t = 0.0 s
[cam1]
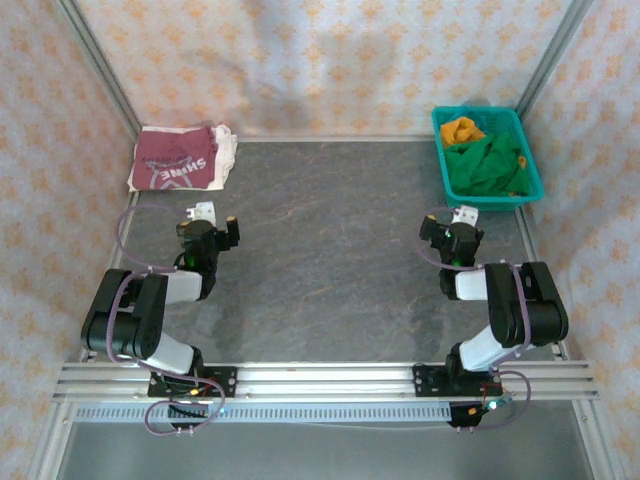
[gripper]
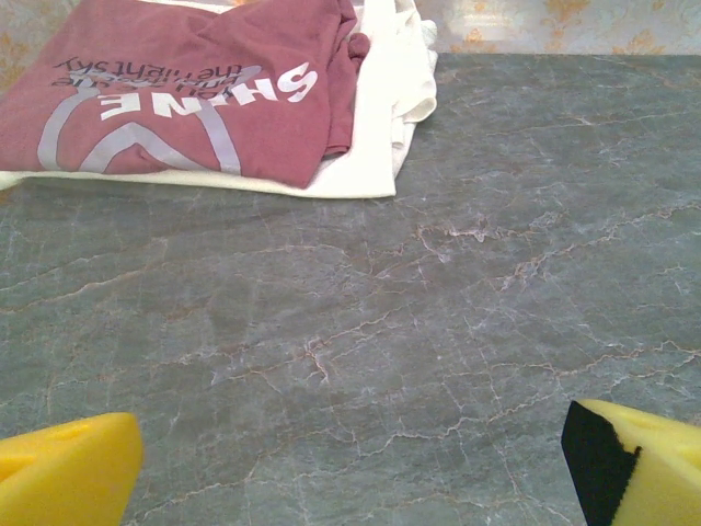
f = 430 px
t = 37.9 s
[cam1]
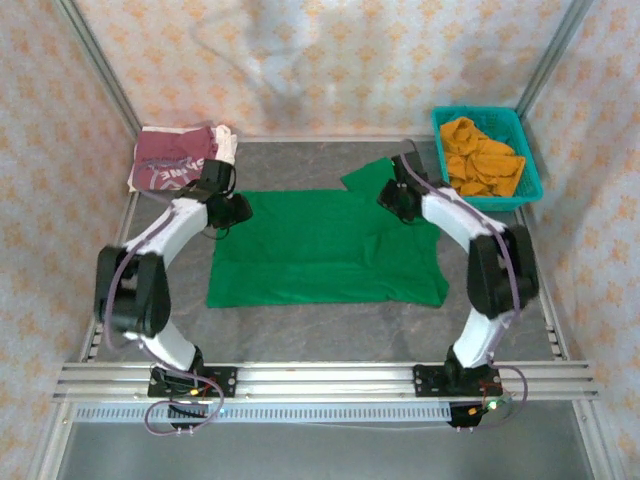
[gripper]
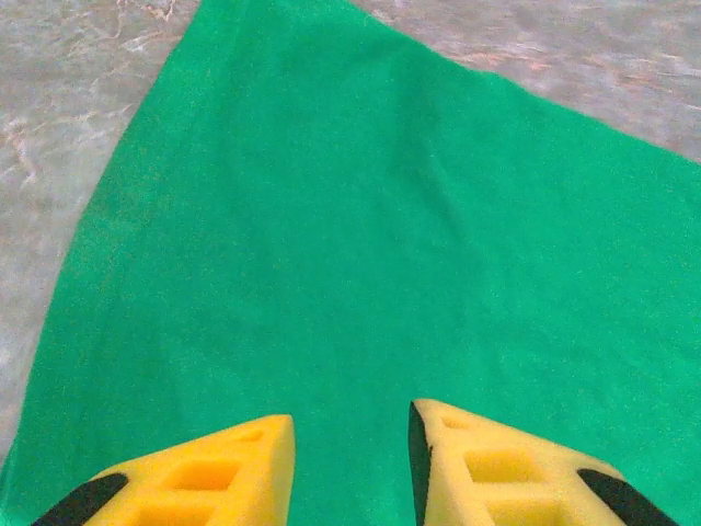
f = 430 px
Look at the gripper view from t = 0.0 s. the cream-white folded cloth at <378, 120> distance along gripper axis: 21.8cm.
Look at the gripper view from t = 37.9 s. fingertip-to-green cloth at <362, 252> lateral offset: Right: 0.5cm.
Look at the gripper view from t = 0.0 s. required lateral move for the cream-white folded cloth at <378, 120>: Right.
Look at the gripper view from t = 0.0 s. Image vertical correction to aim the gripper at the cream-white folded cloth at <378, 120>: Up.
